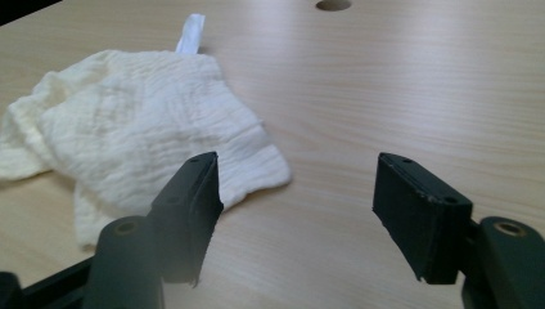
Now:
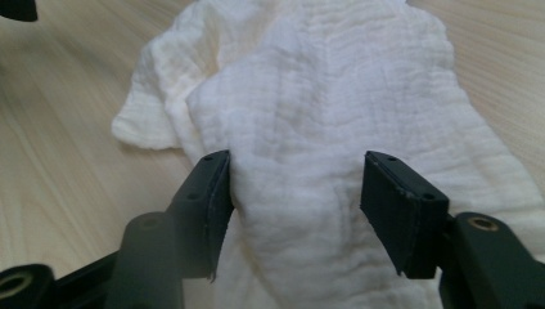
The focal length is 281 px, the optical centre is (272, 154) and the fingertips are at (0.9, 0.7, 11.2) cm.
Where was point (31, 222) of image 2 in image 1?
out of view
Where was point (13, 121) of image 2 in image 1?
out of view
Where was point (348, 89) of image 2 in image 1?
[156, 101]
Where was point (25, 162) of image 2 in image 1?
out of view
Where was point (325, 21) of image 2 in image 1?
[142, 71]
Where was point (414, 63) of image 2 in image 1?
[197, 80]
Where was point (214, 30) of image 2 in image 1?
[59, 89]
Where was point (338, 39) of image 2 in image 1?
[151, 79]
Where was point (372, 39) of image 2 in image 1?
[171, 74]
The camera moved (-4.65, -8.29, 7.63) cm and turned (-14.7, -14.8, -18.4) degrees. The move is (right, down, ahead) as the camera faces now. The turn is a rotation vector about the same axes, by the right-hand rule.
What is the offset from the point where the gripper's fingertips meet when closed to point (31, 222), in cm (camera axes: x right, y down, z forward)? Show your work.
Match in image 1: out of view, so can't triangulate
Depth by eye: about 14.7 cm
Right of the camera: about -12.8 cm
Down from the camera: about 3.6 cm
Offset = (right, down, depth) - fingertips = (-12.8, 3.6, 14.7) - (0.9, 0.7, 11.2) = (-13.7, 2.9, 3.5) cm
Between the fingers? no
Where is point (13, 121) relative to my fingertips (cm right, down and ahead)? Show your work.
Match in image 1: out of view, so can't triangulate
Depth by eye: about 19.0 cm
Right of the camera: about -17.7 cm
Down from the camera: about -2.2 cm
Offset = (right, down, depth) - fingertips = (-17.7, -2.2, 19.0) - (0.9, 0.7, 11.2) = (-18.6, -2.9, 7.8) cm
Between the fingers? no
